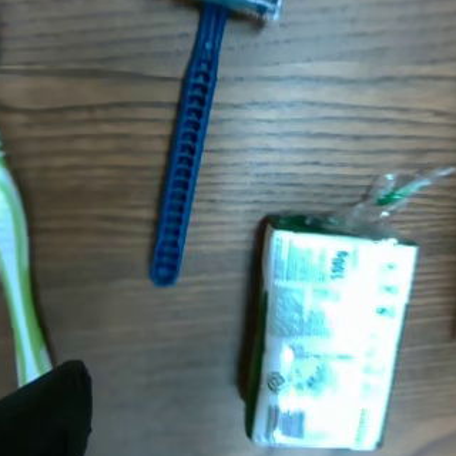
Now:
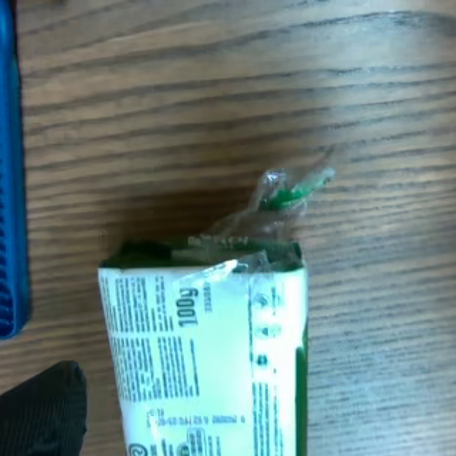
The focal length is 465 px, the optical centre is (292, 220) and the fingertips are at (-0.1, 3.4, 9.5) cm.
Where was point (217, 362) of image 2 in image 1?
[351, 310]
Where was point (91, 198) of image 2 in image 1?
[245, 180]
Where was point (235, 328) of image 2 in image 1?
[369, 284]
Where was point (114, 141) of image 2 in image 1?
[272, 138]
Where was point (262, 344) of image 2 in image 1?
[385, 298]
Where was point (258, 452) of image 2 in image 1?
[364, 385]
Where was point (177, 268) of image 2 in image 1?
[335, 235]
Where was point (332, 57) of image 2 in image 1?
[436, 102]
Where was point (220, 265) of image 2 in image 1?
[364, 236]
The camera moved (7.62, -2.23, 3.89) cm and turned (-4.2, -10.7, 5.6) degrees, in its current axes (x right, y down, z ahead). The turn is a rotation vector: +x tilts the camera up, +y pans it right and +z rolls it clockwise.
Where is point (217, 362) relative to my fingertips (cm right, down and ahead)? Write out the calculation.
In image 1: (351, 310)
Lens distortion: small
Corrected for the turn = (351, 310) rotated by (4.2, 10.7, -5.6) degrees = (448, 267)
Disparity in x = 448 - 217 = 231 px
Pixels from centre = 448 - 292 = 156 px
Depth = (focal length * move right - pixels from centre * move ahead) / disparity = (465 * 7.62 - 156 * 3.89) / 231 = (3543.3 - 606.84) / 231 = 2936.46 / 231 = 12.7 cm
Right of the camera = (x - centre x) * depth / focal length = (217 - 292) * 12.7 / 465 = -2.0 cm
Down from the camera = (y - centre y) * depth / focal length = (362 - 220) * 12.7 / 465 = 3.9 cm
From the fingertips = (right, down, depth) - fingertips = (-2.0, 3.9, 12.7) - (-0.1, 3.4, 9.5) = (-1.9, 0.5, 3.2) cm
If I closed now, would that point be between the fingertips? no
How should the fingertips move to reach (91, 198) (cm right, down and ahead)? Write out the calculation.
In image 1: (245, 180)
Lens distortion: small
Corrected for the turn = (245, 180) rotated by (4.2, 10.7, -5.6) degrees = (327, 146)
Disparity in x = 327 - 91 = 236 px
Pixels from centre = 327 - 292 = 35 px
Depth = (focal length * move right - pixels from centre * move ahead) / disparity = (465 * 7.62 - 35 * 3.89) / 236 = (3543.3 - 136.15) / 236 = 3407.15 / 236 = 14.4 cm
Right of the camera = (x - centre x) * depth / focal length = (91 - 292) * 14.4 / 465 = -6.2 cm
Down from the camera = (y - centre y) * depth / focal length = (198 - 220) * 14.4 / 465 = -0.7 cm
From the fingertips = (right, down, depth) - fingertips = (-6.2, -0.7, 14.4) - (-0.1, 3.4, 9.5) = (-6.1, -4.1, 4.9) cm
If I closed now, would that point be between the fingertips? no
